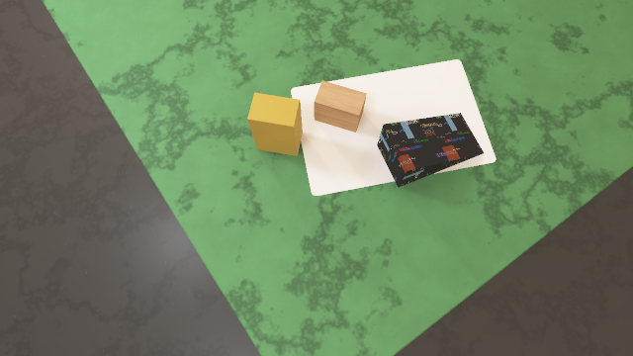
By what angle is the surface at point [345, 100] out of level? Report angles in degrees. 0
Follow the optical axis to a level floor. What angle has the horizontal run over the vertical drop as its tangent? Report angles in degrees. 20
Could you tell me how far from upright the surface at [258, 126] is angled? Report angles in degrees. 1
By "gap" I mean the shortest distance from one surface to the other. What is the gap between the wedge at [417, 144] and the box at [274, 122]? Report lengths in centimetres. 13.0
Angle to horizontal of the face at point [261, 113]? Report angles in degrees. 0
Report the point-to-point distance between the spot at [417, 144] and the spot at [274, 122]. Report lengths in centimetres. 22.8
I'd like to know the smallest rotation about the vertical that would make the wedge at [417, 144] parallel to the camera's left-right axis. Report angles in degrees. 22
